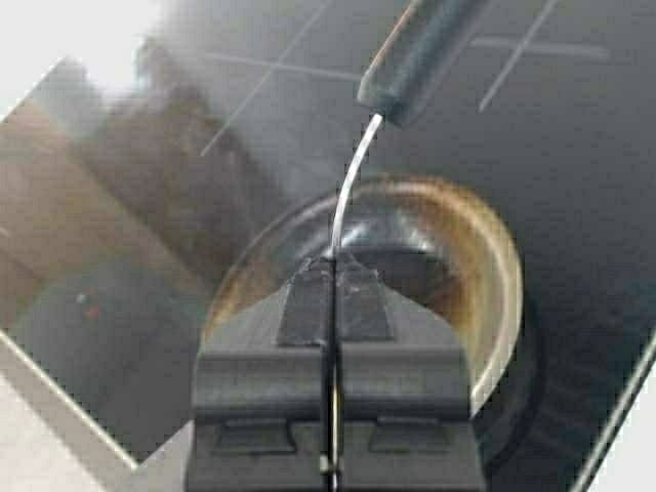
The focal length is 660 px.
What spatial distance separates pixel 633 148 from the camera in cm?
42.3

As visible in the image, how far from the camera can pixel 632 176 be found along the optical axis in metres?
0.411

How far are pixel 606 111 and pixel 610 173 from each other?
0.056 m

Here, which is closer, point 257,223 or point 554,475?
point 554,475

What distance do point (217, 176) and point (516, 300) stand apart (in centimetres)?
32.7

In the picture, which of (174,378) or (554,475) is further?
(174,378)

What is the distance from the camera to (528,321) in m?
0.382

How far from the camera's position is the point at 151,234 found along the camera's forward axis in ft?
1.885

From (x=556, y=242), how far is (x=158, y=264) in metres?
0.321

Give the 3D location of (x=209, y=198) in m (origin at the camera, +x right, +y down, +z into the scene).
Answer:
(-0.130, -0.027, 0.571)

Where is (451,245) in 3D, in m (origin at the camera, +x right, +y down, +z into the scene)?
(0.056, 0.010, 0.402)

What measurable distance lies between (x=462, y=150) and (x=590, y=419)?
0.218 meters

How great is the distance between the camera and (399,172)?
49.5 centimetres

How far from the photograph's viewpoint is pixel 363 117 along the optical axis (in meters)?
0.553

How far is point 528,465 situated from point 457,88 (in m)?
0.301

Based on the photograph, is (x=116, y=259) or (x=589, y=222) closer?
(x=589, y=222)

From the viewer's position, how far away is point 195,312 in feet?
1.628

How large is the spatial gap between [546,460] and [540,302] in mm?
92

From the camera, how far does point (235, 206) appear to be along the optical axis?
0.550 m

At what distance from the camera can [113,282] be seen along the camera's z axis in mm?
557

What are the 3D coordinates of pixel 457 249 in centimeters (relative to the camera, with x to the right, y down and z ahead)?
(5.9, 1.2, 40.0)
